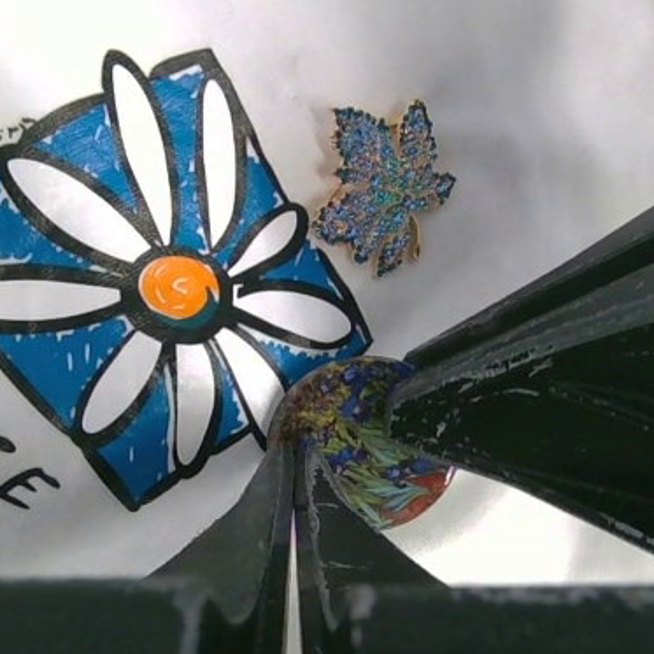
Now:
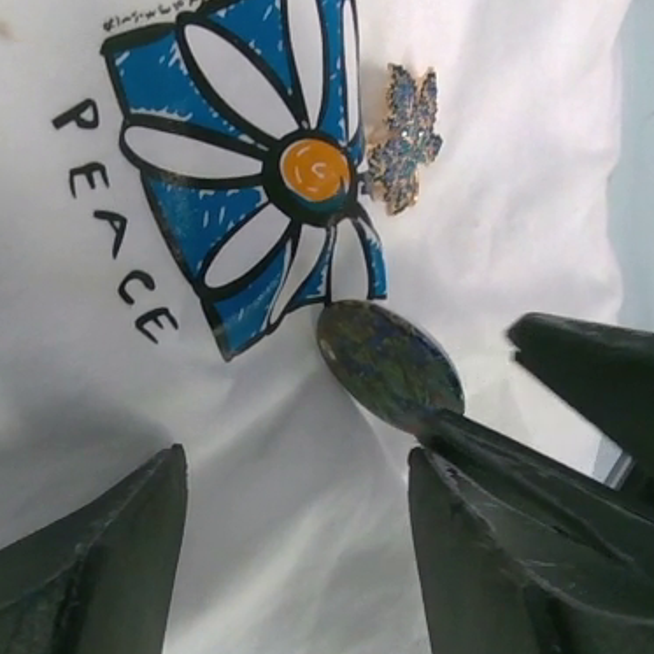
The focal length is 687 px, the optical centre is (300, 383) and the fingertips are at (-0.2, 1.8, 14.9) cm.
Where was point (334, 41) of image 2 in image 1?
[184, 142]
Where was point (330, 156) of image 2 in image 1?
[191, 269]
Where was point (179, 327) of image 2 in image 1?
[61, 485]
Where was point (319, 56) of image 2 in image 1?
[163, 166]
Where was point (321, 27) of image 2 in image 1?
[162, 133]
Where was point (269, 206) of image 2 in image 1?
[136, 333]
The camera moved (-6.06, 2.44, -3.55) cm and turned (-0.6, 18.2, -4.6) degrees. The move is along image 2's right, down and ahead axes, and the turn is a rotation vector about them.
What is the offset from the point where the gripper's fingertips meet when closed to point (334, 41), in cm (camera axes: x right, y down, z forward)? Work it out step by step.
Same point in image 1: (184, 142)
Lens distortion: small
With the camera's turn undone = (184, 142) rotated by (0.6, -18.2, 4.6) degrees = (-39, 88)
Parallax in x = -39 - 334 = -373 px
Pixels from centre = -39 - 300 = -339 px
Depth = (focal length * move right - pixels from centre * move ahead) / parallax = (687 * (-6.06) - (-339) * (-3.55)) / (-373) = (-4163.22 - 1203.45) / (-373) = -5366.67 / (-373) = 14.4 cm
Right of the camera = (x - centre x) * depth / focal length = (334 - 300) * 14.4 / 687 = 0.7 cm
Down from the camera = (y - centre y) * depth / focal length = (41 - 383) * 14.4 / 687 = -7.2 cm
Offset = (right, down, depth) - fingertips = (0.7, -7.2, 14.4) - (-0.2, 1.8, 14.9) = (0.9, -9.0, -0.5) cm
Would closing now pinch that exact spot? no
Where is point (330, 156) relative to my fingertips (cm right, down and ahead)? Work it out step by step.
Same point in image 1: (191, 269)
Lens distortion: small
With the camera's turn undone = (191, 269) rotated by (0.6, -18.2, 4.6) degrees = (-42, 230)
Parallax in x = -42 - 330 = -372 px
Pixels from centre = -42 - 300 = -342 px
Depth = (focal length * move right - pixels from centre * move ahead) / parallax = (687 * (-6.06) - (-342) * (-3.55)) / (-372) = (-4163.22 - 1214.1) / (-372) = -5377.32 / (-372) = 14.5 cm
Right of the camera = (x - centre x) * depth / focal length = (330 - 300) * 14.5 / 687 = 0.6 cm
Down from the camera = (y - centre y) * depth / focal length = (156 - 383) * 14.5 / 687 = -4.8 cm
Offset = (right, down, depth) - fingertips = (0.6, -4.8, 14.5) - (-0.2, 1.8, 14.9) = (0.8, -6.6, -0.4) cm
Would closing now pinch that exact spot? no
